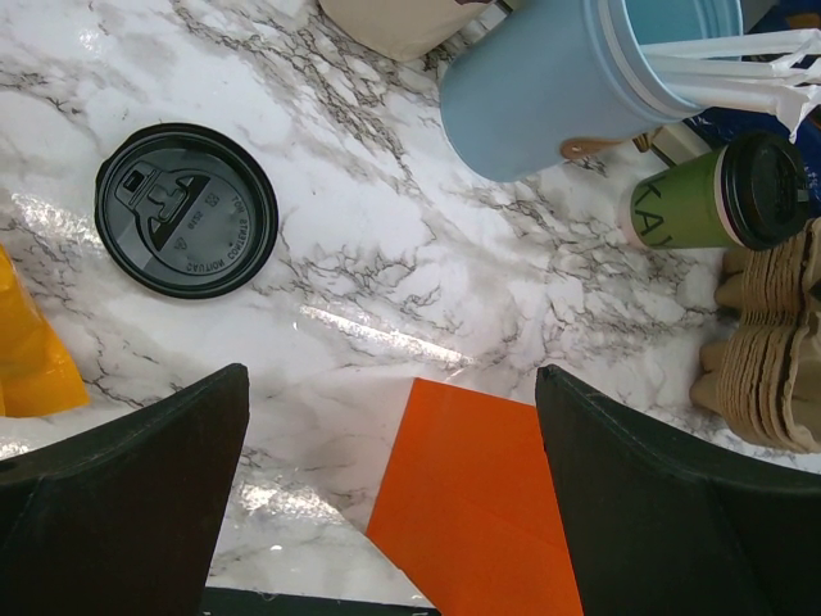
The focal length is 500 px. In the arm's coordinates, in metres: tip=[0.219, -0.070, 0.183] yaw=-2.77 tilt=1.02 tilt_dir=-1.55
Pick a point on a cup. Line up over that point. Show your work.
Cup: pixel (739, 195)
Spot straight below the gripper: (263, 358)
Offset right in the image ≈ 0.304 m
Offset up in the image ≈ 0.110 m
Image right, in the arm's axes = (cos(yaw), sin(yaw)) = (cos(-2.77), sin(-2.77)) = (-0.932, -0.363)
Image up, in the arm's axes = (-sin(yaw), cos(yaw)) = (0.363, -0.932)
Move = offset right · image right + offset up · image up = 0.304 · (-0.932, -0.363) + 0.110 · (0.363, -0.932) = (-0.243, -0.213) m
New position = tip + move = (0.219, -0.070) + (-0.243, -0.213) = (-0.024, -0.283) m
Length of the move = √((-0.243)² + (-0.213)²) = 0.323 m
Lined up to begin with (within 0.02 m)? 0.323 ≥ 0.02, so no
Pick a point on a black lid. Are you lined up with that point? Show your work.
Black lid: pixel (186, 218)
Spot straight below the gripper: (263, 358)
Offset right in the image ≈ -0.045 m
Offset up in the image ≈ 0.079 m
Image right, in the arm's axes = (cos(yaw), sin(yaw)) = (cos(-2.77), sin(-2.77)) = (-0.932, -0.363)
Image up, in the arm's axes = (-sin(yaw), cos(yaw)) = (0.363, -0.932)
Move = offset right · image right + offset up · image up = -0.045 · (-0.932, -0.363) + 0.079 · (0.363, -0.932) = (0.071, -0.057) m
New position = tip + move = (0.219, -0.070) + (0.071, -0.057) = (0.290, -0.127) m
Length of the move = √(0.071² + (-0.057)²) = 0.091 m
Lined up (within 0.02 m)? 0.091 ≥ 0.02, so no
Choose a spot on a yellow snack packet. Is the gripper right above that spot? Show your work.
Yellow snack packet: pixel (41, 384)
Spot straight below the gripper: (263, 358)
Offset right in the image ≈ -0.106 m
Offset up in the image ≈ -0.008 m
Image right, in the arm's axes = (cos(yaw), sin(yaw)) = (cos(-2.77), sin(-2.77)) = (-0.932, -0.363)
Image up, in the arm's axes = (-sin(yaw), cos(yaw)) = (0.363, -0.932)
Move = offset right · image right + offset up · image up = -0.106 · (-0.932, -0.363) + (-0.008) · (0.363, -0.932) = (0.096, 0.046) m
New position = tip + move = (0.219, -0.070) + (0.096, 0.046) = (0.315, -0.024) m
Length of the move = √(0.096² + 0.046²) = 0.106 m
Lined up (within 0.02 m)? 0.106 ≥ 0.02, so no
